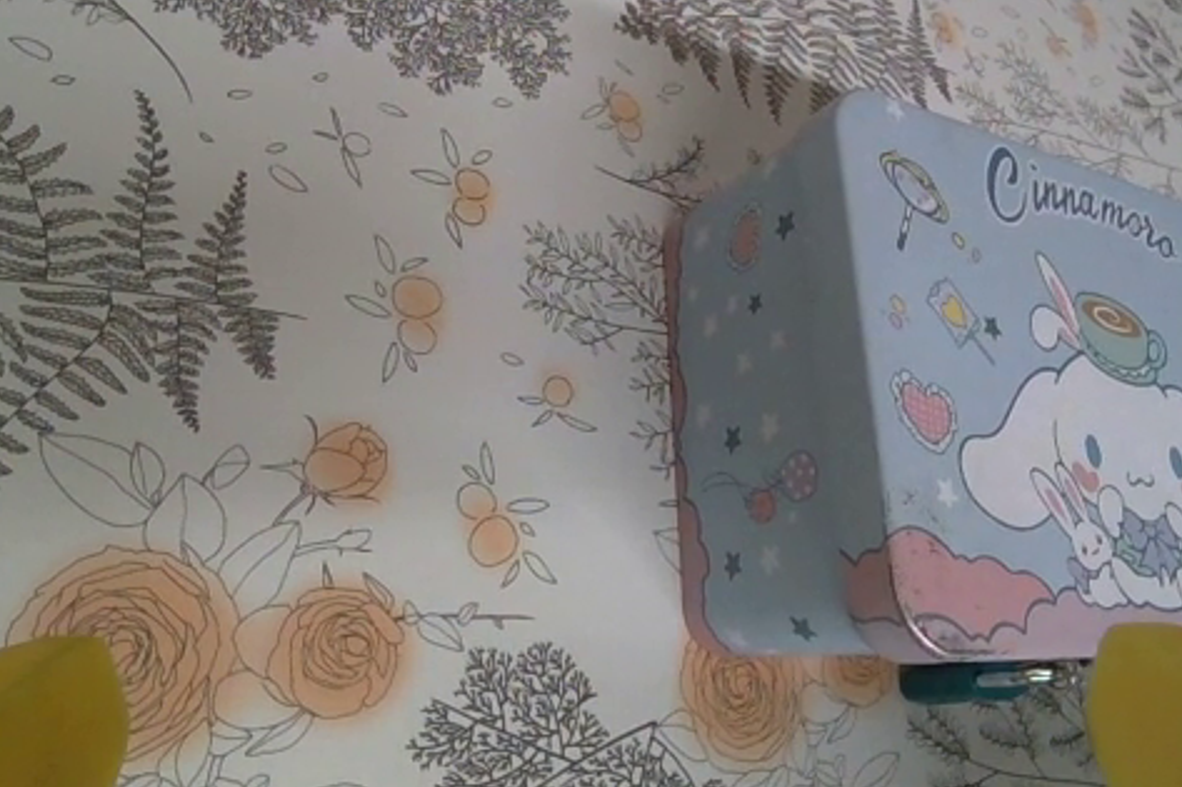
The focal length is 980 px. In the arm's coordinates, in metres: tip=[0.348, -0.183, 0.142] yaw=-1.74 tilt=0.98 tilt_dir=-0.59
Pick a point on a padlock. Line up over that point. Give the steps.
Padlock: at (995, 680)
Going straight down, the gripper lands at: (277, 710)
Gap right in the image ≈ 0.174 m
Gap up in the image ≈ 0.007 m
Image right, in the arm's axes = (cos(yaw), sin(yaw)) = (cos(-1.74), sin(-1.74)) = (-0.168, -0.986)
Image up, in the arm's axes = (-sin(yaw), cos(yaw)) = (0.986, -0.168)
Move = gap right * image right + gap up * image up = 0.174 * (-0.168, -0.986) + 0.007 * (0.986, -0.168) = (-0.022, -0.173) m
New position = tip + move = (0.348, -0.183) + (-0.022, -0.173) = (0.326, -0.356) m
Length of the move = sqrt((-0.022)^2 + (-0.173)^2) = 0.174 m
Lined up before the move (within 0.02 m)? 0.174 >= 0.02, so no
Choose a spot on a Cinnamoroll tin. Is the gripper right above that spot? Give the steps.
Cinnamoroll tin: at (978, 393)
Going straight down, the gripper lands at: (277, 710)
Gap right in the image ≈ 0.127 m
Gap up in the image ≈ 0.064 m
Image right, in the arm's axes = (cos(yaw), sin(yaw)) = (cos(-1.74), sin(-1.74)) = (-0.168, -0.986)
Image up, in the arm's axes = (-sin(yaw), cos(yaw)) = (0.986, -0.168)
Move = gap right * image right + gap up * image up = 0.127 * (-0.168, -0.986) + 0.064 * (0.986, -0.168) = (0.042, -0.136) m
New position = tip + move = (0.348, -0.183) + (0.042, -0.136) = (0.390, -0.319) m
Length of the move = sqrt(0.042^2 + (-0.136)^2) = 0.142 m
Lined up (within 0.02 m)? 0.142 >= 0.02, so no
